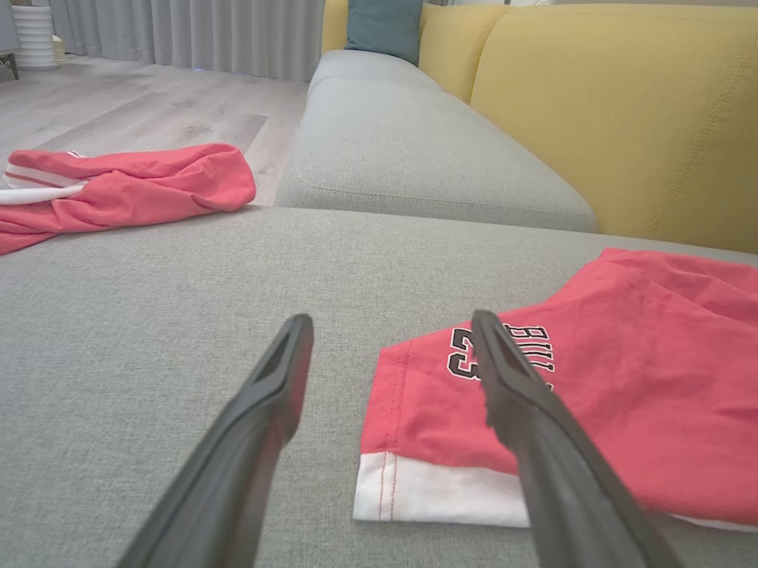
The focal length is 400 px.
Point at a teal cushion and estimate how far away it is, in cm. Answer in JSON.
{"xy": [384, 2], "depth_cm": 236.6}
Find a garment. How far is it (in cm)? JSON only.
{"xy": [144, 187], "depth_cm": 36.1}
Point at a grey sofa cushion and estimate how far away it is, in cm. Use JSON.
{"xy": [59, 364], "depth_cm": 22.4}
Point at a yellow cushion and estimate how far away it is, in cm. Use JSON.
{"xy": [687, 107], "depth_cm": 58.8}
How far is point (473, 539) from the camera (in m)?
0.18
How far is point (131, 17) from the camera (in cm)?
301.7
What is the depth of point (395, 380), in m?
0.22
